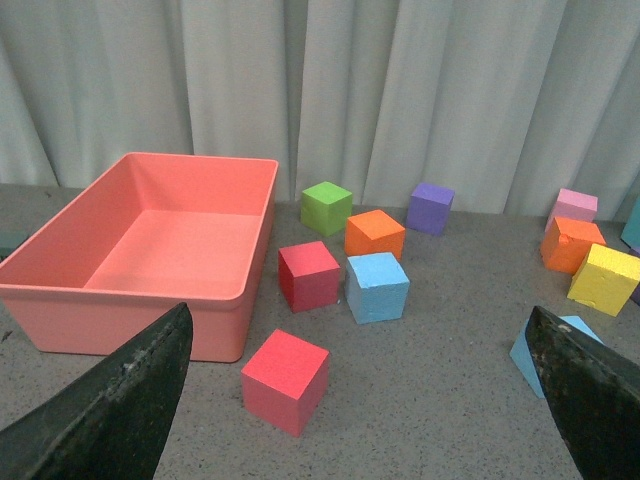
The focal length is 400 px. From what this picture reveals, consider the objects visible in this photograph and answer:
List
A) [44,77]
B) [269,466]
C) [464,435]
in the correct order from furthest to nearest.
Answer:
1. [44,77]
2. [464,435]
3. [269,466]

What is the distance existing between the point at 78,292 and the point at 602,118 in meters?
0.79

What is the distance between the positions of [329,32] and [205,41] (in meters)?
0.19

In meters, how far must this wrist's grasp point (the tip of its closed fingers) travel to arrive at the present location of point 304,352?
0.29

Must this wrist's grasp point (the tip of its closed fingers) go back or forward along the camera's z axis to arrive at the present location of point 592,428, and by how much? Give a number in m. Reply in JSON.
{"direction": "back", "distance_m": 0.023}

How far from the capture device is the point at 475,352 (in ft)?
1.52

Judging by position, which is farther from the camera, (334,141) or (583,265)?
(334,141)

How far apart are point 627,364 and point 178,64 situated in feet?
2.35

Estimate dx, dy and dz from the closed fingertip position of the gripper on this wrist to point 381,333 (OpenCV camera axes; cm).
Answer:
(6.5, 8.7, 38.0)

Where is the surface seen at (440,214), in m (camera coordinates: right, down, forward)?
(0.197, -0.051, 0.649)

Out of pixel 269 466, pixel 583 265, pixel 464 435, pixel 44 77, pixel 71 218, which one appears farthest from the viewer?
pixel 44 77

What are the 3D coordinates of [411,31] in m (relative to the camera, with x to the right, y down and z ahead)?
(0.135, -0.315, 0.583)

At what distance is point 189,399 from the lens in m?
0.39

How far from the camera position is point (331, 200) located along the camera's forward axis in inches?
24.75

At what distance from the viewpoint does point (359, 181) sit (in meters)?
0.75

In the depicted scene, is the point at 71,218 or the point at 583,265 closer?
the point at 71,218

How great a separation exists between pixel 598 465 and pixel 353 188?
692 millimetres

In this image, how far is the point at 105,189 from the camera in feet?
1.86

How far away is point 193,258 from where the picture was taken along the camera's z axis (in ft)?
1.91

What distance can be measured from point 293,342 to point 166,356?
12.13 inches

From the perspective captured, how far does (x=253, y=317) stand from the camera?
494 mm

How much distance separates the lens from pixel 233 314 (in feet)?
1.26

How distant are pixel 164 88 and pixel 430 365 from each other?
1.927 feet

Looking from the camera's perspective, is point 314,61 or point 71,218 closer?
point 71,218

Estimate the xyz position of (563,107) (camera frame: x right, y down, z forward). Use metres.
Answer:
(0.401, -0.227, 0.649)

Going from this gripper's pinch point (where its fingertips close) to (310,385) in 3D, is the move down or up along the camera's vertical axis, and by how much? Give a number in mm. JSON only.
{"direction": "down", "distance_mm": 106}

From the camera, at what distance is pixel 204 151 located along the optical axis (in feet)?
2.32
